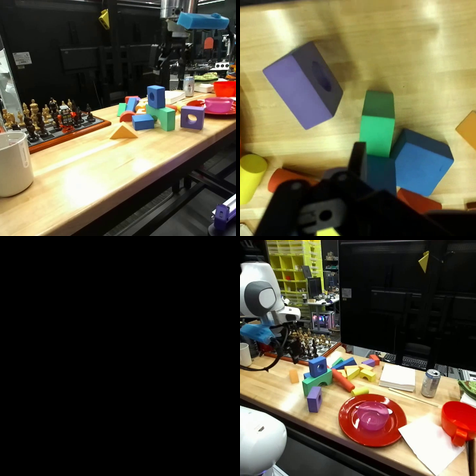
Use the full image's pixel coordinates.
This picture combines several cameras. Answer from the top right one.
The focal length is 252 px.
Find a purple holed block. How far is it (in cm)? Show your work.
Location: (303, 86)
Edges: (286, 54), (328, 119)
Size in pixels = √((328 − 286)² + (119 − 54)²) = 77 px
True size ≈ 7.5 cm
Distance = focal length × true size / size in pixels = 252 × 7.5 / 77 = 24.5 cm
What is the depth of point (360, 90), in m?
0.336
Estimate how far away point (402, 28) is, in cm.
29.9
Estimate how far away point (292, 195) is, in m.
0.099
